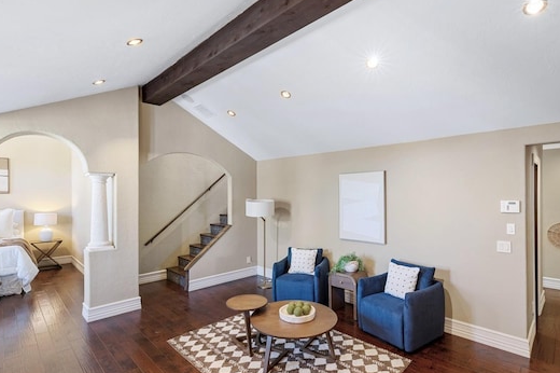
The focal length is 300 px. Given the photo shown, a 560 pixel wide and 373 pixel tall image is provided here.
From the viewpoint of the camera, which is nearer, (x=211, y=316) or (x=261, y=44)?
(x=261, y=44)

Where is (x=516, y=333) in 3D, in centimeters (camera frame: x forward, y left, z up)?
(291, -243, -151)

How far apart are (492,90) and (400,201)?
168cm

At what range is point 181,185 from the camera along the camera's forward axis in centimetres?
655

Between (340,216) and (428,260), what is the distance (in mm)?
1423

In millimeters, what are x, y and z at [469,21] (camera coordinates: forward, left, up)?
(2091, -1319, 1147)

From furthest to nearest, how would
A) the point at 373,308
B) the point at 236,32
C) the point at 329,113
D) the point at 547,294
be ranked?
1. the point at 547,294
2. the point at 329,113
3. the point at 373,308
4. the point at 236,32

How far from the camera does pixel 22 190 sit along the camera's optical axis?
6.97 m

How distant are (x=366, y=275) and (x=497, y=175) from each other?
6.57ft

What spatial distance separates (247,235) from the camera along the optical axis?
6.02 m

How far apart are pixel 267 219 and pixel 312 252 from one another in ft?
5.37

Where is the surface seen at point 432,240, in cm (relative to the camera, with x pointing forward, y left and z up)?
(359, -188, -67)

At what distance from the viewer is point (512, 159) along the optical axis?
3.02 meters

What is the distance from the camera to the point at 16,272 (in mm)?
5098

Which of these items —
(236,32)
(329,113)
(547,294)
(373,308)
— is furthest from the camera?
(547,294)

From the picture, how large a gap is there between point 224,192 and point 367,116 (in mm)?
4239

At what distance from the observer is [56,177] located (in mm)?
7384

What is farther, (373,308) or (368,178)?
(368,178)

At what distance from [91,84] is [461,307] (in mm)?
4866

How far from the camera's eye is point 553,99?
2.53m

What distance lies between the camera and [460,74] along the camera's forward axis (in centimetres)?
262

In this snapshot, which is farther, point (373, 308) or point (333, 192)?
point (333, 192)

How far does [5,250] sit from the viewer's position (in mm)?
5095
